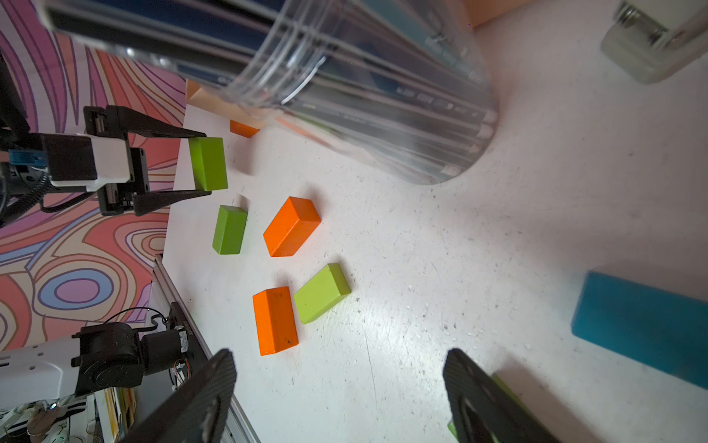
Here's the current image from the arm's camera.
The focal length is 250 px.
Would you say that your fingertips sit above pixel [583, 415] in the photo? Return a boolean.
True.
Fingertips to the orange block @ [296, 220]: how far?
159 millimeters, roughly.
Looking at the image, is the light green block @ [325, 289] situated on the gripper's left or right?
Going by the photo, left.
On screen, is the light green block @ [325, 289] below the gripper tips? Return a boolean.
False.
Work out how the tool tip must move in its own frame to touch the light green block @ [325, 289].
Go 17 millimeters to the left, 66 millimeters down and 114 millimeters forward.
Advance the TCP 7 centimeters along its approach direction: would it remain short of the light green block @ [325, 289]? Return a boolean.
True
